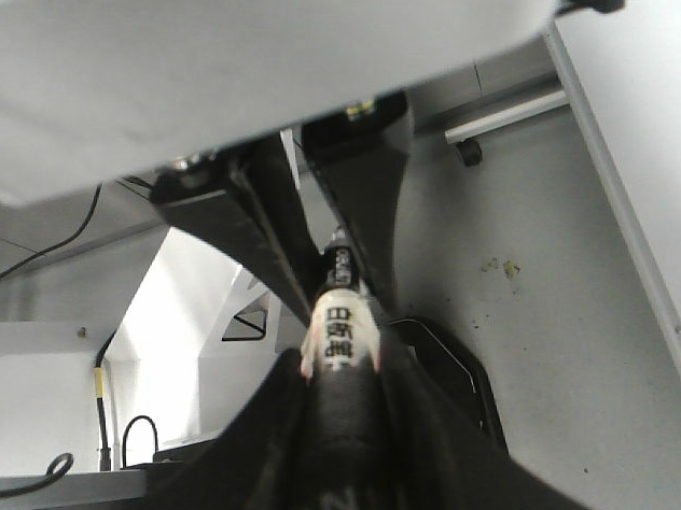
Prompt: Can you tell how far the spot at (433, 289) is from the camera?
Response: 45.6 in.

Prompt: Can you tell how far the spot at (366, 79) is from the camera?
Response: 2.0 in.

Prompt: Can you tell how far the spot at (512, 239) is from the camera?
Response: 44.4 in.

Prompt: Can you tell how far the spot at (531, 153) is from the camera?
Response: 46.5 in.

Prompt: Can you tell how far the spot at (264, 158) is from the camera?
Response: 5.2 in.

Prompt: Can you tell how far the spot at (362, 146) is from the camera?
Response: 4.5 in.

